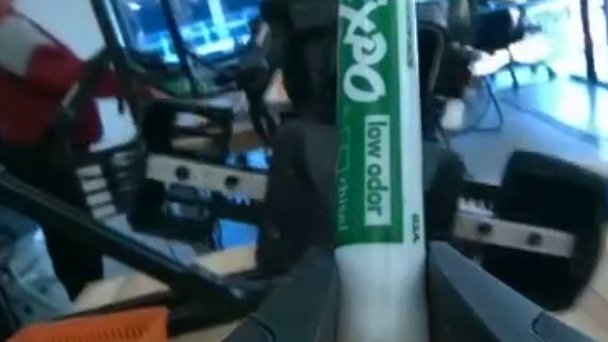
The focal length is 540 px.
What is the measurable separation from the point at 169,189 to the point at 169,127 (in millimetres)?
25

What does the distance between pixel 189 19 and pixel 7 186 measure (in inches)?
129.76

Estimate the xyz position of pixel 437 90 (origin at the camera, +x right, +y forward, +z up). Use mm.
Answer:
(56, 224, 33)

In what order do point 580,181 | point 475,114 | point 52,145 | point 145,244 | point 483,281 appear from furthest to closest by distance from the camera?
point 475,114
point 52,145
point 145,244
point 580,181
point 483,281

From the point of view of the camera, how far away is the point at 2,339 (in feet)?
1.737

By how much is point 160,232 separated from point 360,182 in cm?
14.8

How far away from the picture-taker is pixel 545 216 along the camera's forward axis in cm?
20.9

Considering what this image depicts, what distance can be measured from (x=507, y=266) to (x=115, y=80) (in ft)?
5.584

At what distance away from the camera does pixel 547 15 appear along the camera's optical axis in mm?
4103

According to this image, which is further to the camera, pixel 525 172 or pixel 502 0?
pixel 502 0

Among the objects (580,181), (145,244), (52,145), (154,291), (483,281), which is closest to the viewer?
(483,281)

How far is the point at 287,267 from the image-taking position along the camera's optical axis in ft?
0.663

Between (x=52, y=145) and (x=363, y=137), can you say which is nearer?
(x=363, y=137)

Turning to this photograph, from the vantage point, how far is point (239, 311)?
1.751 feet

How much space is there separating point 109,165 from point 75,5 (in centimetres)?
241.2

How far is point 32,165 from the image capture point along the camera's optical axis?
1.714 metres

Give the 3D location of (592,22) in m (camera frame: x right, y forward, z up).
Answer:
(2.208, 4.035, 1.137)

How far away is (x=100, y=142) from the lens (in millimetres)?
1774

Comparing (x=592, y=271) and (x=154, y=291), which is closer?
(x=592, y=271)

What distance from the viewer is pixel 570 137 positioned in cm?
305.9

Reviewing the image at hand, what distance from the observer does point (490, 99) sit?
405.0 cm

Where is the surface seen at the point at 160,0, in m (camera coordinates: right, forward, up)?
(-0.890, 3.468, 1.062)

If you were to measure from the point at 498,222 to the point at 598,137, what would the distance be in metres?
3.226
